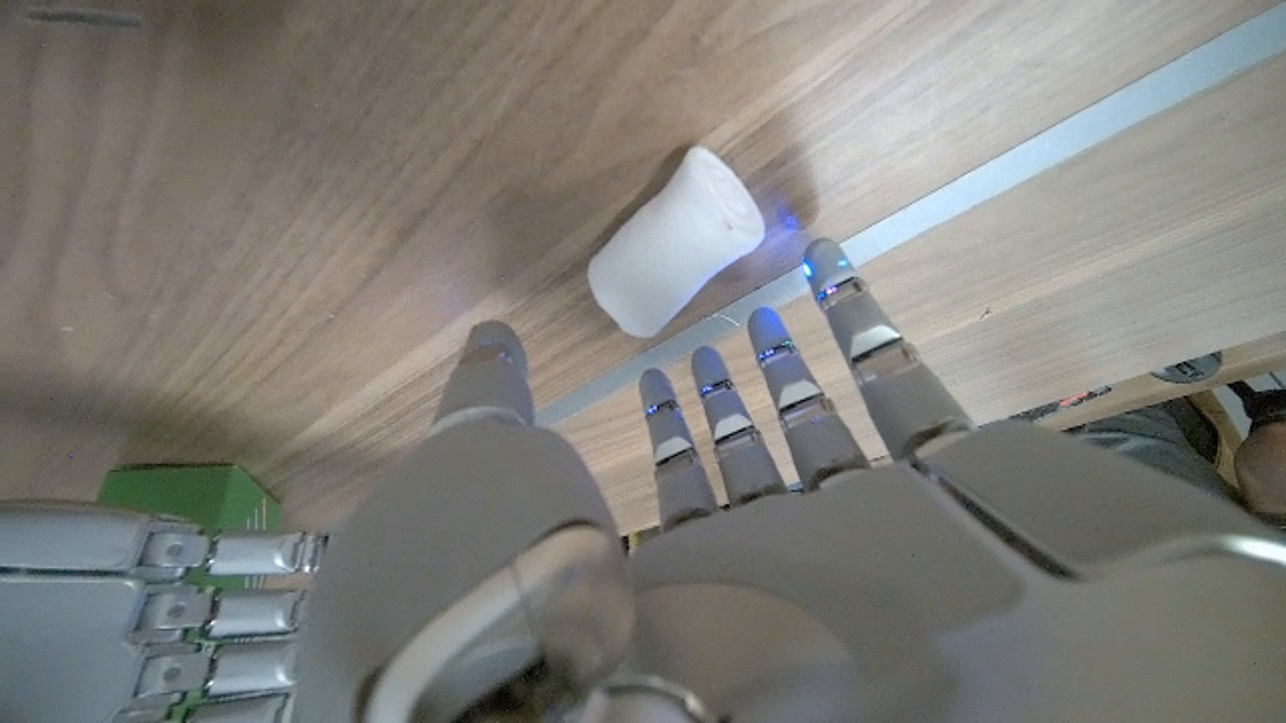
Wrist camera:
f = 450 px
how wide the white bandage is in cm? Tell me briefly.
To grasp the white bandage, the gripper must open about 2.9 cm.
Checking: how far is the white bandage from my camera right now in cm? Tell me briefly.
The white bandage is at a depth of 13.1 cm.
